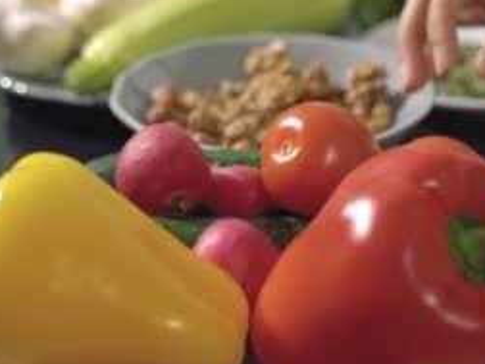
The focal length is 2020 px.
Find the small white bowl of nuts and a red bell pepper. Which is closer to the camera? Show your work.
Small white bowl of nuts: pixel (264, 85), depth ≈ 88.7 cm
Red bell pepper: pixel (403, 286), depth ≈ 65.1 cm
Compare the depths: 65.1 < 88.7
Closer: red bell pepper
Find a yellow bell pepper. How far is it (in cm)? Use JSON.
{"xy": [87, 299], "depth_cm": 65.3}
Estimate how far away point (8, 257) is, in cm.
65.1
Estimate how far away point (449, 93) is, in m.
0.910
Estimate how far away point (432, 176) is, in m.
0.671
